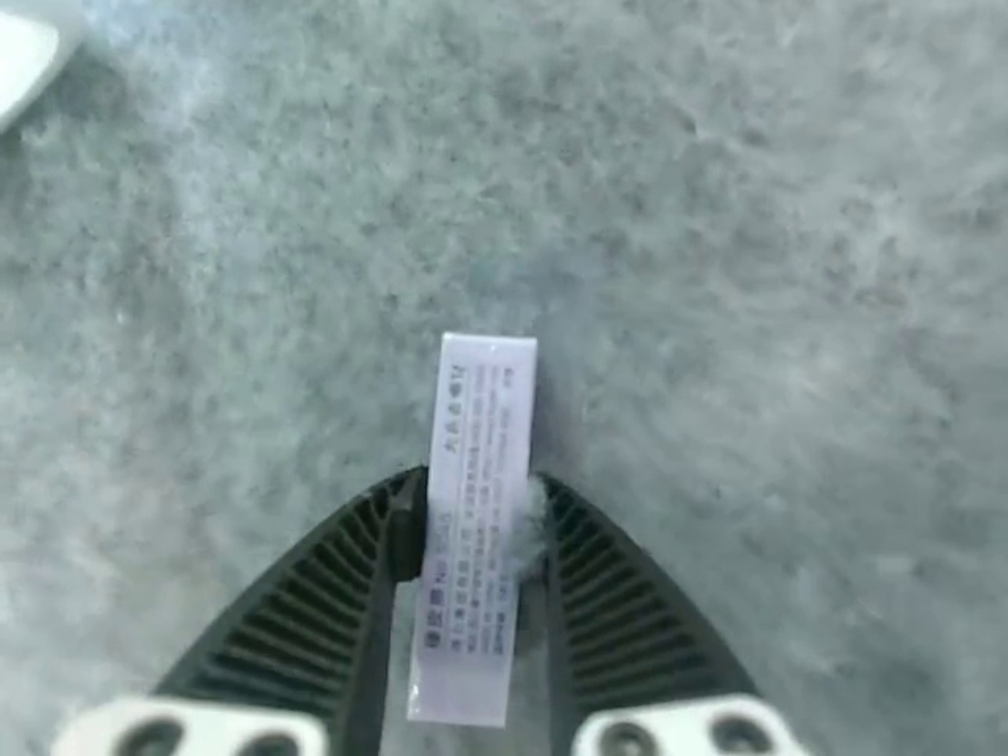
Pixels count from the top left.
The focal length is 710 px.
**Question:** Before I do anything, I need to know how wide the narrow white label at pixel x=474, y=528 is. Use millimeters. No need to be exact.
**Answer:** about 17 mm

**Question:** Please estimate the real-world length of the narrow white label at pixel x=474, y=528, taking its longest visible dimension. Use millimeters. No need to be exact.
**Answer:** about 71 mm

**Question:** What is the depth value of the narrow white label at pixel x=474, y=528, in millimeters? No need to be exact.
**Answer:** about 123 mm

